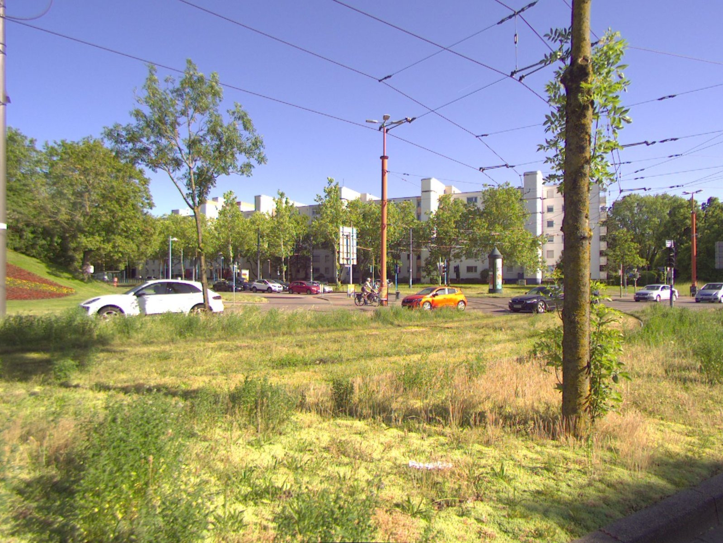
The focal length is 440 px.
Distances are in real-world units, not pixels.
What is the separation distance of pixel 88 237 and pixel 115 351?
30.0 m

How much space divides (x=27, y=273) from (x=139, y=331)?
2790 centimetres

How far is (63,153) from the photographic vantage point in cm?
3562

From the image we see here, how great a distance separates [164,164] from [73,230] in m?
28.4

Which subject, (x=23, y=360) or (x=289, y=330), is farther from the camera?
(x=289, y=330)

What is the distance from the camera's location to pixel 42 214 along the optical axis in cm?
3710

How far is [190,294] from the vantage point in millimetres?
15490

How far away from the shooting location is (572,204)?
362 centimetres

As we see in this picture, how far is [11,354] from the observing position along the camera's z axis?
7.14 meters

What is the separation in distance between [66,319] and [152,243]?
109 feet

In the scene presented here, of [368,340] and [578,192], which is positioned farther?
[368,340]

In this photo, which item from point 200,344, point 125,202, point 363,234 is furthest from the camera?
point 363,234

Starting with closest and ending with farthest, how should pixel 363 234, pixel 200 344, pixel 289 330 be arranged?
pixel 200 344
pixel 289 330
pixel 363 234

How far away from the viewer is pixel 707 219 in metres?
76.2

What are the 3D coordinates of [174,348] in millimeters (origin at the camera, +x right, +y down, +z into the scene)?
(-3401, 1338, 8032)

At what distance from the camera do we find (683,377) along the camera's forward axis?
604 cm

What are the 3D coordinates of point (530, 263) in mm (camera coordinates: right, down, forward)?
(26307, -1240, 69643)

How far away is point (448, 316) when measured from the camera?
54.8ft

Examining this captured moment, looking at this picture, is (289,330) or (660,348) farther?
(289,330)

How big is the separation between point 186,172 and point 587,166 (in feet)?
41.6

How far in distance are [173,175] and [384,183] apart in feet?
63.5

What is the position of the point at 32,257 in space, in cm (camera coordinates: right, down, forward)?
(-2615, -105, 3520)

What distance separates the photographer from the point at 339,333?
10.3m
